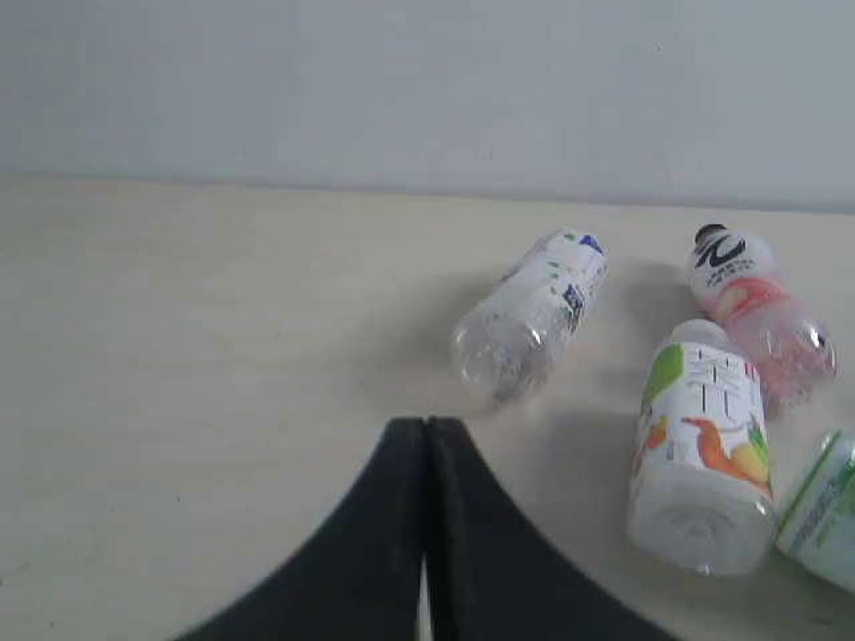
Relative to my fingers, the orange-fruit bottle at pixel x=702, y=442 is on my right.
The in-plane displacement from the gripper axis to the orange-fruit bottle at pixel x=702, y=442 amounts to 133 mm to the right and 110 mm down.
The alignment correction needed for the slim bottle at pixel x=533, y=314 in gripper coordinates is 65 mm to the right and 84 mm down.
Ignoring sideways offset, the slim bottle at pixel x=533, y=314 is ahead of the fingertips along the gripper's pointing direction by 274 mm.
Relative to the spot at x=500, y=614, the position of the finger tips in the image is higher.
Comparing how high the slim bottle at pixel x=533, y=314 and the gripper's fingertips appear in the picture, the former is higher.
